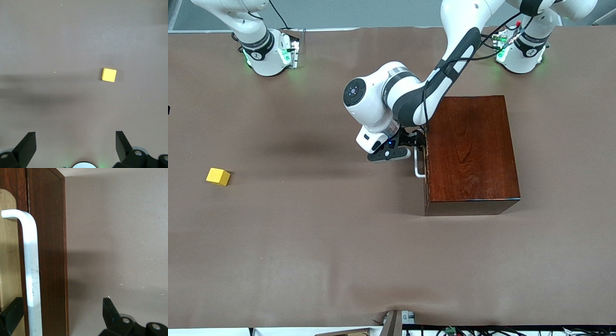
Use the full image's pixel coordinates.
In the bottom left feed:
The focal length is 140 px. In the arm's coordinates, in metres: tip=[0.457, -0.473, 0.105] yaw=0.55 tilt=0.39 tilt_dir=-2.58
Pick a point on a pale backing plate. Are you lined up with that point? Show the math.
Pale backing plate: pixel (5, 256)
Where the gripper would land: (88, 279)
Offset right in the image ≈ -0.041 m
Offset up in the image ≈ 0.063 m
Image right, in the arm's axes = (cos(yaw), sin(yaw)) = (cos(0.55), sin(0.55)) = (0.853, 0.523)
Image up, in the arm's axes = (-sin(yaw), cos(yaw)) = (-0.523, 0.853)
Move = offset right × image right + offset up × image up = -0.041 × (0.853, 0.523) + 0.063 × (-0.523, 0.853) = (-0.068, 0.032) m
New position = tip + move = (0.457, -0.473) + (-0.068, 0.032) = (0.389, -0.441) m
Length of the move = √((-0.068)² + 0.032²) = 0.075 m
Lined up (within 0.02 m)? 0.075 ≥ 0.02, so no
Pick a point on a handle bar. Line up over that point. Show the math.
Handle bar: pixel (32, 283)
Where the gripper would land: (88, 279)
Offset right in the image ≈ -0.012 m
Offset up in the image ≈ 0.036 m (measured in the arm's xy plane; from this camera angle, the point appears below the landing spot)
Image right, in the arm's axes = (cos(yaw), sin(yaw)) = (cos(0.55), sin(0.55)) = (0.853, 0.523)
Image up, in the arm's axes = (-sin(yaw), cos(yaw)) = (-0.523, 0.853)
Move = offset right × image right + offset up × image up = -0.012 × (0.853, 0.523) + 0.036 × (-0.523, 0.853) = (-0.029, 0.024) m
New position = tip + move = (0.457, -0.473) + (-0.029, 0.024) = (0.428, -0.449) m
Length of the move = √((-0.029)² + 0.024²) = 0.038 m
Lined up to begin with (within 0.02 m)? 0.038 ≥ 0.02, so no
